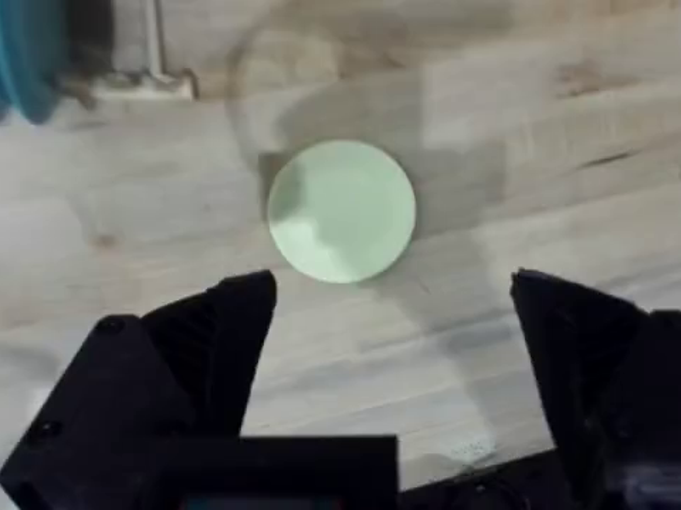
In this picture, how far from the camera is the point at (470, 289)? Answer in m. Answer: around 0.441 metres
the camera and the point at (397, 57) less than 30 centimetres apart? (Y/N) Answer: N
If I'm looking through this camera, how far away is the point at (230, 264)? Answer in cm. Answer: around 41.8 centimetres
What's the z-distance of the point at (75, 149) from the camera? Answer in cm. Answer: around 38.7 centimetres
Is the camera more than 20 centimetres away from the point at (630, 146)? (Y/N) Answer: Y
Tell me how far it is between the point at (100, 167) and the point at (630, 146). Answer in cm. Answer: around 42.0 centimetres
